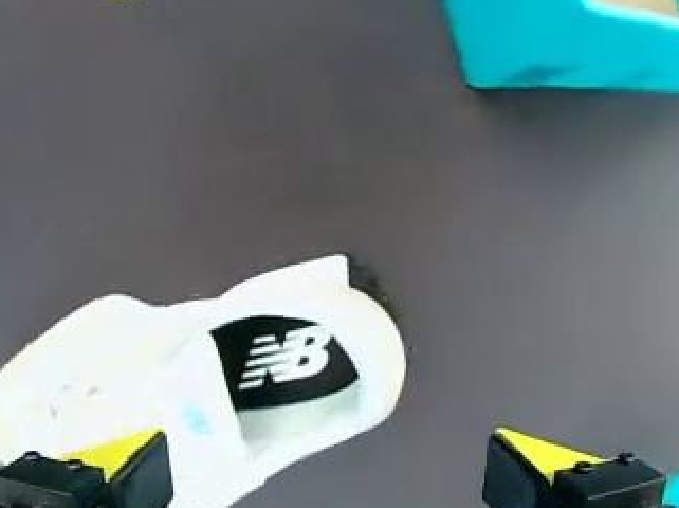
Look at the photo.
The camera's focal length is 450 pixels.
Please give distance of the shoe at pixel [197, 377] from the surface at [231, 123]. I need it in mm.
Looks like 170 mm.
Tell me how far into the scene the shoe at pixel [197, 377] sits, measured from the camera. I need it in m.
About 0.186 m.
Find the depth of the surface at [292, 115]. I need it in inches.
It's 11.2 in away.
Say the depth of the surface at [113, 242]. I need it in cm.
The camera is 27.3 cm from the surface at [113, 242].
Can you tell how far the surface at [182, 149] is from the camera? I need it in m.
The depth is 0.276 m.
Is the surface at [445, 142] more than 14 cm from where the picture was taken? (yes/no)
yes
